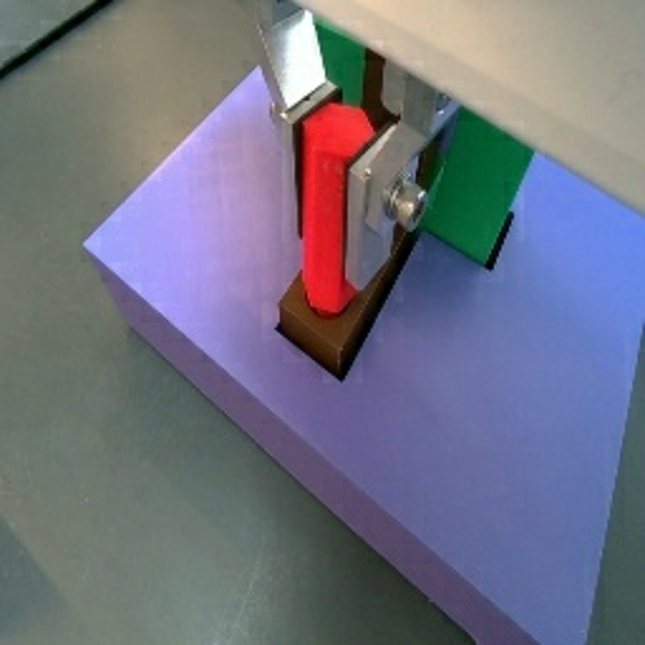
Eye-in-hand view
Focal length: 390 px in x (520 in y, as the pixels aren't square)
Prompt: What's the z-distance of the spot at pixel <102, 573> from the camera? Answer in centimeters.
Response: 17.6cm

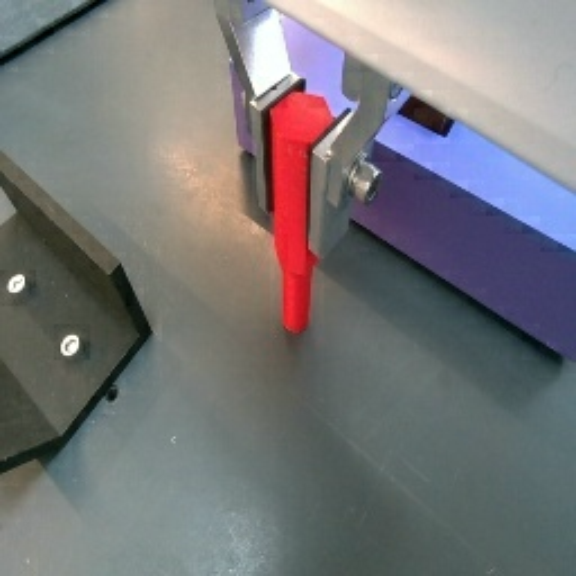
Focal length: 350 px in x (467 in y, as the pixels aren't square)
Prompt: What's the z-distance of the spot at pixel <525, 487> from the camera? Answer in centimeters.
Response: 16.1cm

